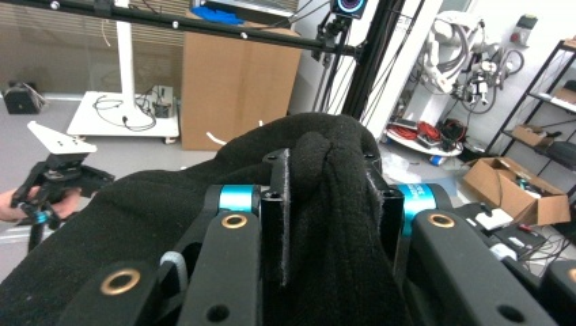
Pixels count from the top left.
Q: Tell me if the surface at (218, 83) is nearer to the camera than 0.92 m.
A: No
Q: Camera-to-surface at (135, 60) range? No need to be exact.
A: Approximately 2.3 m
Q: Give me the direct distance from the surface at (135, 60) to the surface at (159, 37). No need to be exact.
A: Approximately 0.3 m
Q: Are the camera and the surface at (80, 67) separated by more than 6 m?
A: No
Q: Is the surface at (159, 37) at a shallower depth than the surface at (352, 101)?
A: No
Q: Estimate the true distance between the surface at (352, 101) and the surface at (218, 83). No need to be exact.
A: Approximately 0.9 m
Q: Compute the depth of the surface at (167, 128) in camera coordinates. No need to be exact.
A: Approximately 2.1 m
